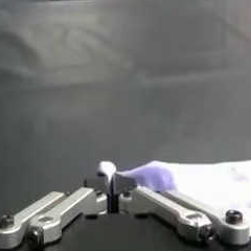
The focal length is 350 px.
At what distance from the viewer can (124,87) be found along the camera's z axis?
0.33m

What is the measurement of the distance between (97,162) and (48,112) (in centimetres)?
6.8

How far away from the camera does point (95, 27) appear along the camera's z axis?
0.41 m

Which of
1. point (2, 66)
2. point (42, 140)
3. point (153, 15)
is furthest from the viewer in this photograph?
point (153, 15)

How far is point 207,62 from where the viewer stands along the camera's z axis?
38.1cm

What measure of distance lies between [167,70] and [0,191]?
21.1 centimetres

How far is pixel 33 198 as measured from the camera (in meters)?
0.23

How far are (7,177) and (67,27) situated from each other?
23.1cm

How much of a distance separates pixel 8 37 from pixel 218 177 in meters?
0.27

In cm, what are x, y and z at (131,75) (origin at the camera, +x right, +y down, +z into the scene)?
(0.5, -5.0, 34.6)

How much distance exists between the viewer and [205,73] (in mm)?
362

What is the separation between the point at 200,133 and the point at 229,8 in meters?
0.28

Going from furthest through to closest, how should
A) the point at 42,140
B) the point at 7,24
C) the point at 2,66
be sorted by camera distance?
1. the point at 7,24
2. the point at 2,66
3. the point at 42,140

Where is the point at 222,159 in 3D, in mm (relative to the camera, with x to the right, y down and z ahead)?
(73, 25, 273)

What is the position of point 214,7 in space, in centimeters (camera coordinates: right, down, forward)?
(12.9, -17.0, 49.7)

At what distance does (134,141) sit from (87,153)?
0.04 metres

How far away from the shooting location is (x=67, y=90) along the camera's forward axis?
1.038ft

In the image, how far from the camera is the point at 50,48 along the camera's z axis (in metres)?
0.37

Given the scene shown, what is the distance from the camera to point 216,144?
0.28m

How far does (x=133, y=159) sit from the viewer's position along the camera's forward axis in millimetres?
263

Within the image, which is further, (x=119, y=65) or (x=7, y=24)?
(x=7, y=24)

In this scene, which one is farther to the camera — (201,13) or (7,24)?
(201,13)

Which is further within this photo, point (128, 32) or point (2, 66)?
point (128, 32)
